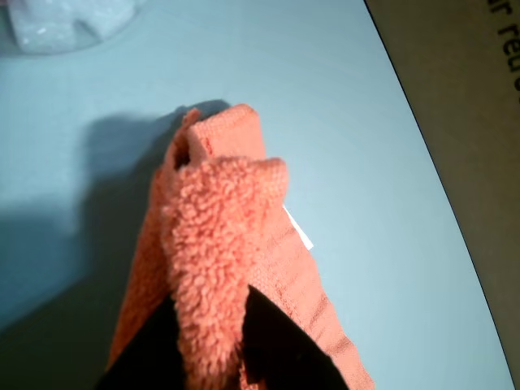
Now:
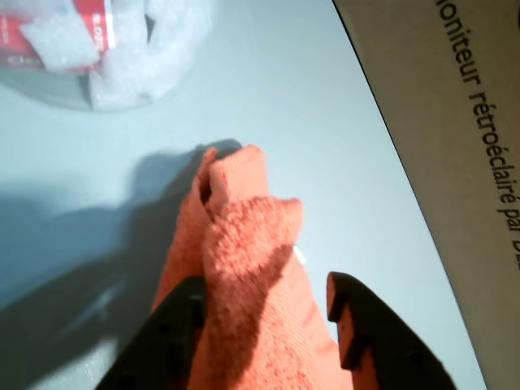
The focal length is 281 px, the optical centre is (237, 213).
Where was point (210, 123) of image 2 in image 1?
[192, 80]
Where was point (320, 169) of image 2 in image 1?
[329, 137]
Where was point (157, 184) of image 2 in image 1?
[127, 155]
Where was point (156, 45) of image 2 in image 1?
out of view
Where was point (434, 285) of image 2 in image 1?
[458, 269]
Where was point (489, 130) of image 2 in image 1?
out of view
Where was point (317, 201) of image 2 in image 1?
[325, 174]
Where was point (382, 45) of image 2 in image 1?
out of view
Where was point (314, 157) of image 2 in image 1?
[322, 122]
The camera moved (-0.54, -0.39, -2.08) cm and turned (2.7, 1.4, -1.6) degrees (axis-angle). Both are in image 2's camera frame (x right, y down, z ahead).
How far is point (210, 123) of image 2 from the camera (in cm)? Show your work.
Match in image 1: (192, 80)
Lens distortion: small
With the camera's turn undone = (192, 80) rotated by (-2.7, -1.4, 1.6) degrees = (189, 94)
Disparity in y = 94 - 123 = -29 px
Pixels from centre = 94 - 213 = -119 px
Depth = (focal length * move down - pixels from centre * move ahead) / disparity = (281 * (-0.39) - (-119) * (-2.08)) / (-29) = (-109.59 - 247.52) / (-29) = -357.11 / (-29) = 12.3 cm
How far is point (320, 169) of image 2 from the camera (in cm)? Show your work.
Match in image 1: (329, 137)
Lens distortion: small
With the camera's turn undone = (329, 137) rotated by (-2.7, -1.4, 1.6) degrees = (322, 154)
Disparity in y = 154 - 169 = -15 px
Pixels from centre = 154 - 213 = -59 px
Depth = (focal length * move down - pixels from centre * move ahead) / disparity = (281 * (-0.39) - (-59) * (-2.08)) / (-15) = (-109.59 - 122.72) / (-15) = -232.31 / (-15) = 15.5 cm
